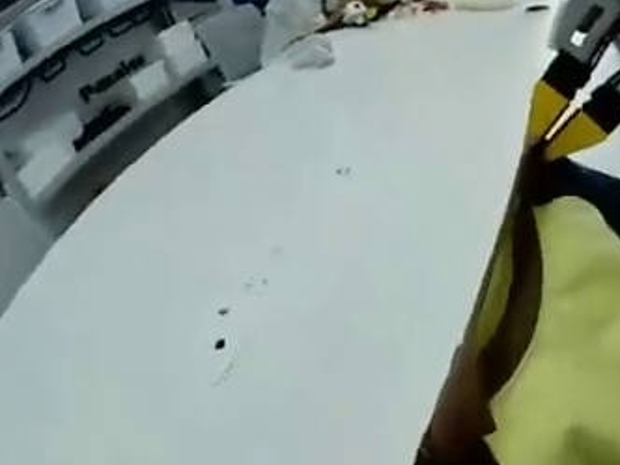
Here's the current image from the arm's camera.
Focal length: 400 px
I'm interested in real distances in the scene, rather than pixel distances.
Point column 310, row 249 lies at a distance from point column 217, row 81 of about 2.443 metres.
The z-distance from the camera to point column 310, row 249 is 0.341 metres.
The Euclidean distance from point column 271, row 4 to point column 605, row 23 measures 1.626 metres.
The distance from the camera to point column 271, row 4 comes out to 1.484 metres.
